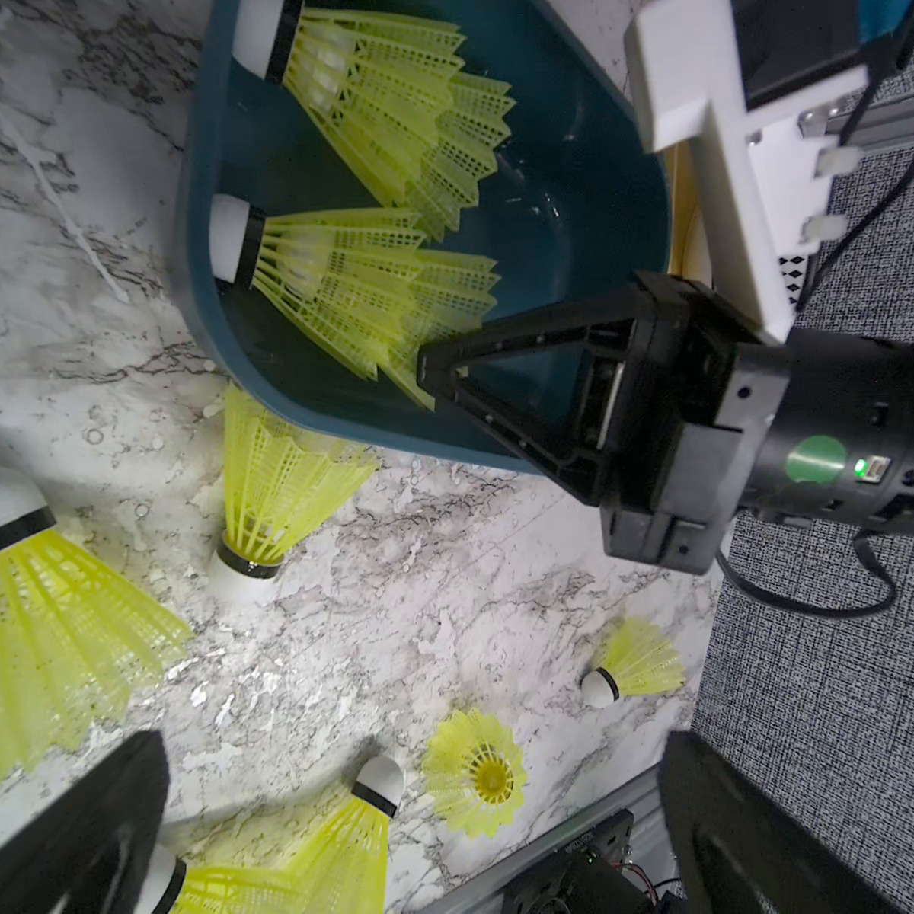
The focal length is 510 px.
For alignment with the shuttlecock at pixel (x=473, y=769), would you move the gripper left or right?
right
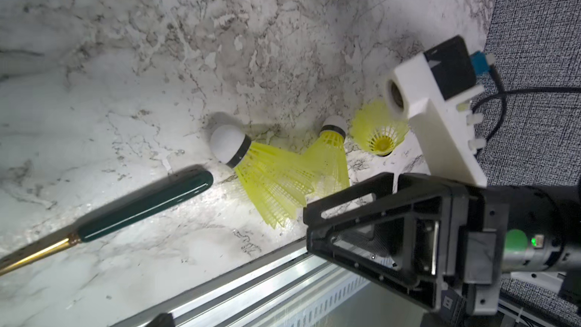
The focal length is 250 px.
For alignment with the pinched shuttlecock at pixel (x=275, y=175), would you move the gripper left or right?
left
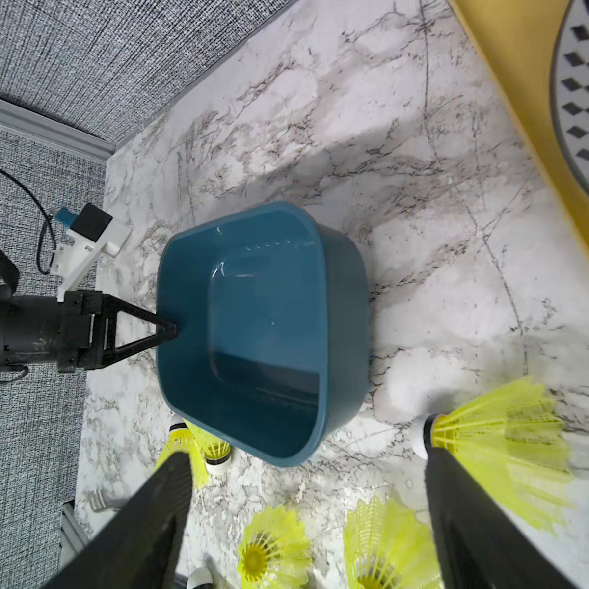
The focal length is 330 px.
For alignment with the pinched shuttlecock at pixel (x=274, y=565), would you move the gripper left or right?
left
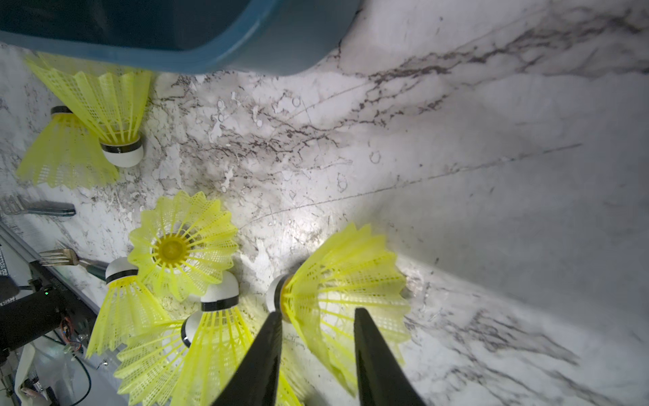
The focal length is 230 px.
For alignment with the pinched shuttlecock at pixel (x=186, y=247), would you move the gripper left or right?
left
